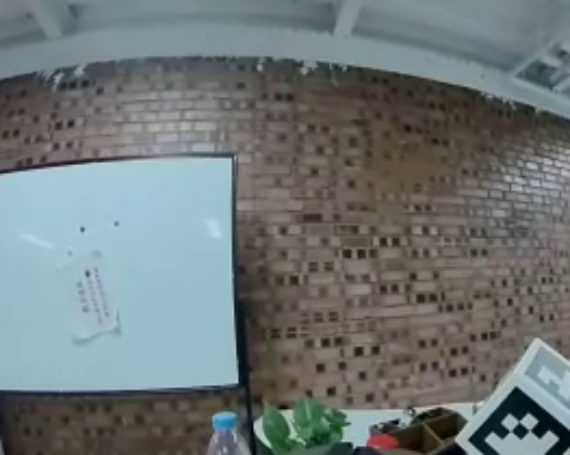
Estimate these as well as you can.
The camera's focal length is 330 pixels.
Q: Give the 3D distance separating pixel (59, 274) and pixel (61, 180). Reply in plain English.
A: Just about 0.37 metres.
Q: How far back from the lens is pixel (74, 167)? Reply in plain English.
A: Maybe 1.29 metres.
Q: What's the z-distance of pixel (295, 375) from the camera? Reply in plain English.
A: Somewhere near 1.45 metres.
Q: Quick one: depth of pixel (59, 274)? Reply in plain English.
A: I'd say 1.18 metres.
